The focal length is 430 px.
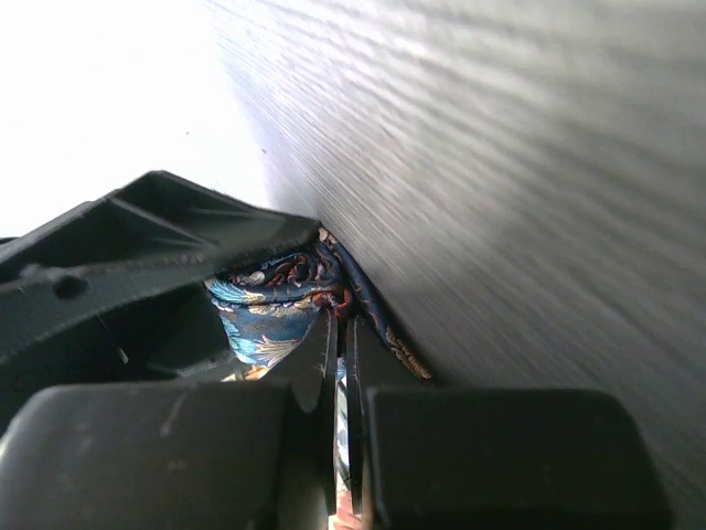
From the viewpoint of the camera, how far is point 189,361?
0.169 m

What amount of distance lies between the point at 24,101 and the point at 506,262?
2.614ft

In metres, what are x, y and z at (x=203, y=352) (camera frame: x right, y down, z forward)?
(-0.060, 0.035, 0.170)

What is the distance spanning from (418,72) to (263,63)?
90 millimetres

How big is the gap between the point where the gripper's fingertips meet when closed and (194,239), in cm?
6.2

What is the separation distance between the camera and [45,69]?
0.616m

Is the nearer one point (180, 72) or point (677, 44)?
point (677, 44)

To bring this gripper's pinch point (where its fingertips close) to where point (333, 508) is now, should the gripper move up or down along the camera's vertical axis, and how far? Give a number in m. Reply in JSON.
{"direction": "down", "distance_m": 0.027}

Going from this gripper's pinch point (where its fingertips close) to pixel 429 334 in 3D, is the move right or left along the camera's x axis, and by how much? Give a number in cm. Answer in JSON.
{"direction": "right", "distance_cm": 2.2}

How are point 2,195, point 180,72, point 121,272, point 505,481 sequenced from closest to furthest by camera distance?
point 505,481 → point 121,272 → point 180,72 → point 2,195

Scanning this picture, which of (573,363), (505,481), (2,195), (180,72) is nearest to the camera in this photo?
(505,481)

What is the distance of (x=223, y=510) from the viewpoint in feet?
0.094

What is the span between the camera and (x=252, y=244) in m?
0.151

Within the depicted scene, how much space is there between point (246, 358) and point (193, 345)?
35 mm

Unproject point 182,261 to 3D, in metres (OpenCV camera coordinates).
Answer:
(-0.058, -0.001, 0.145)

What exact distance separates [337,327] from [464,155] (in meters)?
0.074

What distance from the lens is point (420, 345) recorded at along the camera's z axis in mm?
120

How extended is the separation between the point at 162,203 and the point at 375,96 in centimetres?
13.5

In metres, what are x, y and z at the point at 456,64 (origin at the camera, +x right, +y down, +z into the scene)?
(0.013, -0.026, 0.056)

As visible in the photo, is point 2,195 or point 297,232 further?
point 2,195

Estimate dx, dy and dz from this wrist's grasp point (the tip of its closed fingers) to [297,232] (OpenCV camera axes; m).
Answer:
(-0.018, -0.029, 0.004)

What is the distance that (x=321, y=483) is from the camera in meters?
0.065

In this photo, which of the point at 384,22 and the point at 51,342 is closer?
the point at 384,22

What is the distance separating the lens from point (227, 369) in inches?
6.75

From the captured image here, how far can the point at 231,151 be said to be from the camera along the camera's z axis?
32.4 cm

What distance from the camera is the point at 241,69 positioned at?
0.167 meters

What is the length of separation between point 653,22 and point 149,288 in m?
0.146
